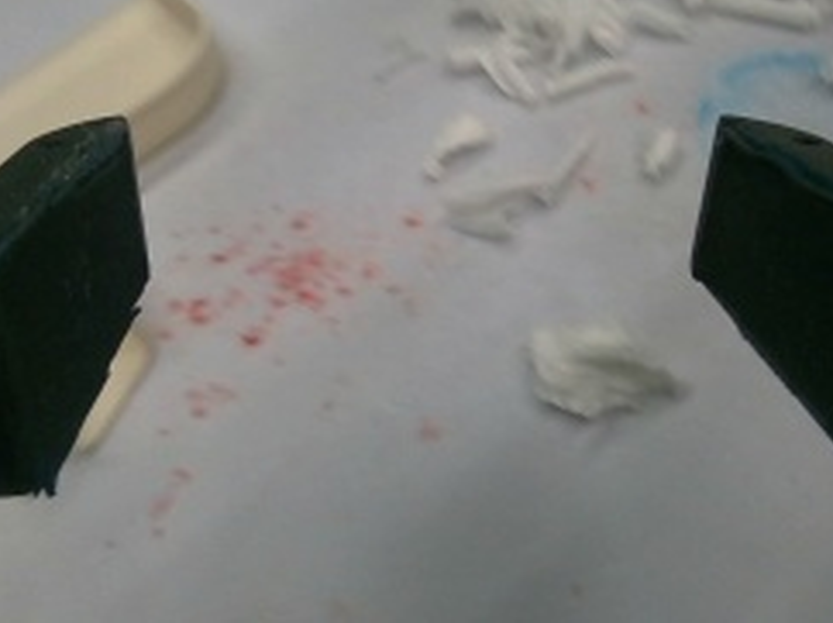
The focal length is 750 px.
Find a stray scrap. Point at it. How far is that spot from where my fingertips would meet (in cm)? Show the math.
Where the fingertips would meet: pixel (415, 178), depth ≈ 10.8 cm
Stray scrap: pixel (597, 370), depth ≈ 15.7 cm
Ahead = object depth - fingertip depth = 15.7 - 10.8 = 4.9 cm
Right of the fingertips ≈ 4.0 cm
Down from the fingertips ≈ 3.8 cm
Total distance = sqrt(ahead^2 + right^2 + down^2) = sqrt(4.9^2 + 4.0^2 + 3.8^2) = 7.4 cm
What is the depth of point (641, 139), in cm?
19.3
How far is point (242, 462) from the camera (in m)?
0.164
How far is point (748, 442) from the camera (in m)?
0.139
